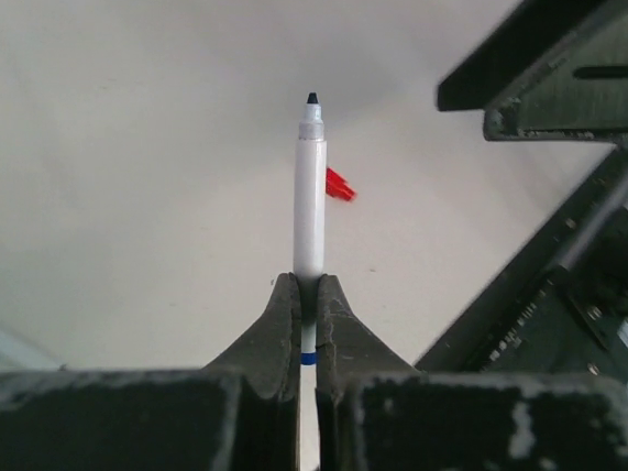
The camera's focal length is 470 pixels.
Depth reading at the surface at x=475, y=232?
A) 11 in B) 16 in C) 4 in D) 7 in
B
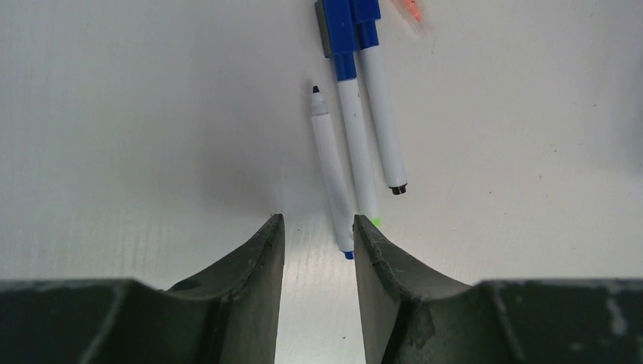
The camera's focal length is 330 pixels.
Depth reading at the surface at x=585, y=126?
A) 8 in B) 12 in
A
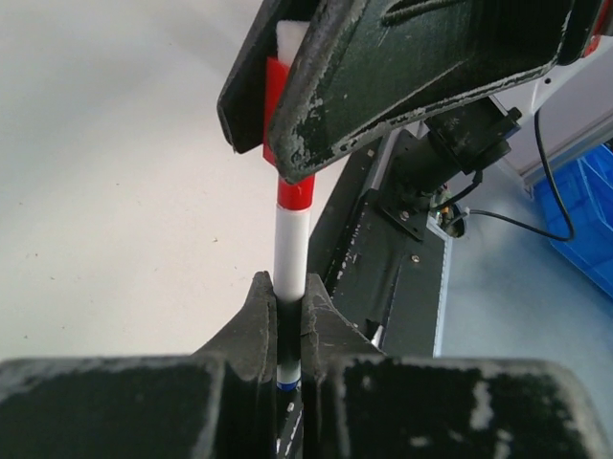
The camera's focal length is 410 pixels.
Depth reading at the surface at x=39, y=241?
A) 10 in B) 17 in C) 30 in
A
